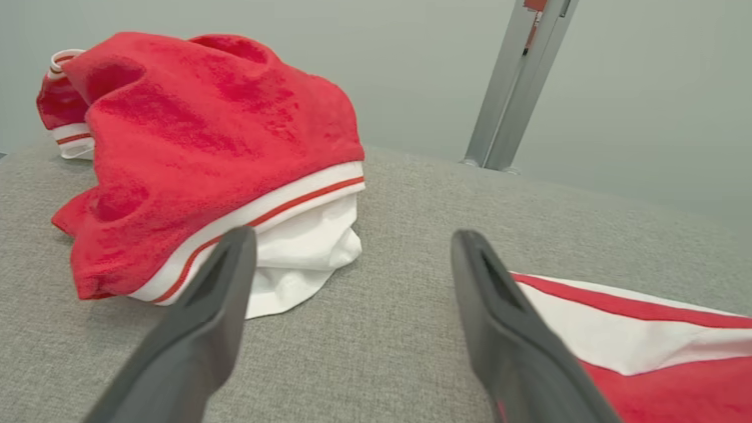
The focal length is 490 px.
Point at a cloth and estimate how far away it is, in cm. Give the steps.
Position in the image: (212, 130)
Endpoints: (96, 173), (364, 179)
Size in pixels = √((364 − 96)² + (179 − 173)²) = 268 px
Actual size ≈ 14.2 cm
Distance from the camera = focal length × actual size / size in pixels = 490 × 14.2 / 268 = 26.0 cm
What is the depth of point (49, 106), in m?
0.334
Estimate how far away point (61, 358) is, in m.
0.214
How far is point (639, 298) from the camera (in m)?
0.287
